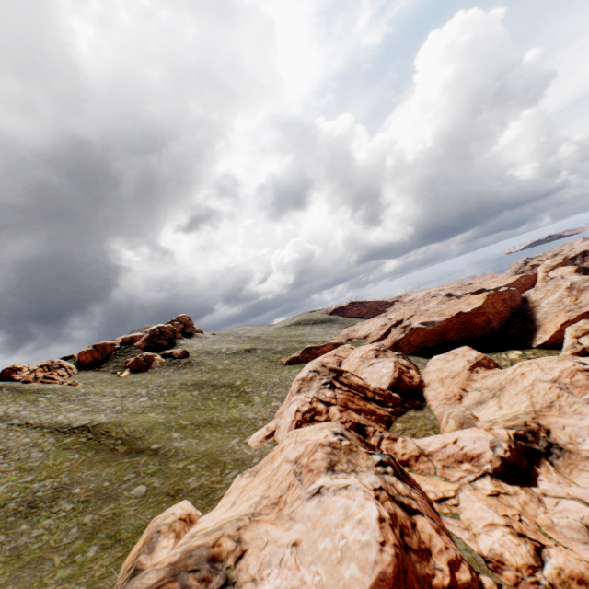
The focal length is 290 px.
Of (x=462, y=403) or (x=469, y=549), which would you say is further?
(x=462, y=403)

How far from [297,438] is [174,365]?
47690 mm

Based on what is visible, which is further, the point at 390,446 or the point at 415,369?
the point at 415,369

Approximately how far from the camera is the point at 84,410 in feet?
133

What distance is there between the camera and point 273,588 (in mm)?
14258

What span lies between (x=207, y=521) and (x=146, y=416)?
22009 mm

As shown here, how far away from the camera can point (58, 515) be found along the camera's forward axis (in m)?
23.0

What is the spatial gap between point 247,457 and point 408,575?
66.8 feet

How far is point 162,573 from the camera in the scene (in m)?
15.4

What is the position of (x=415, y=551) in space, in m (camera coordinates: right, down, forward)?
(6.06, 12.88, 14.75)

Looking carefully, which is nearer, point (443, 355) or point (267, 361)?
point (443, 355)

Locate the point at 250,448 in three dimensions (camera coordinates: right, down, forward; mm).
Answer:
(-4734, 16693, 31891)

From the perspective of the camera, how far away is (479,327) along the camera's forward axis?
64.2 meters

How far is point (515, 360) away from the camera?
166 feet

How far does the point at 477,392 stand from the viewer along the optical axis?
3700 centimetres

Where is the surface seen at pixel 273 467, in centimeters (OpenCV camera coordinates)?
(-166, 1380, 2355)

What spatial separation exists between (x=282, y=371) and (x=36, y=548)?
4134 cm

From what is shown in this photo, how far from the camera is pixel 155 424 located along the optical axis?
1425 inches

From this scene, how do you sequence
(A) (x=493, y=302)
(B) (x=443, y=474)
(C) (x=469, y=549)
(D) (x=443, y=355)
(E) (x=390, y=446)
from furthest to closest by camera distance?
(A) (x=493, y=302) → (D) (x=443, y=355) → (E) (x=390, y=446) → (B) (x=443, y=474) → (C) (x=469, y=549)

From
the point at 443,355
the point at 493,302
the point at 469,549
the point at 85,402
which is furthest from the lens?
the point at 493,302

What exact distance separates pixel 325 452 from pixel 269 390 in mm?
28433

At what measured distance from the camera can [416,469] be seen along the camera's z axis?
26547 millimetres

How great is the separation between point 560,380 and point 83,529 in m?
44.3
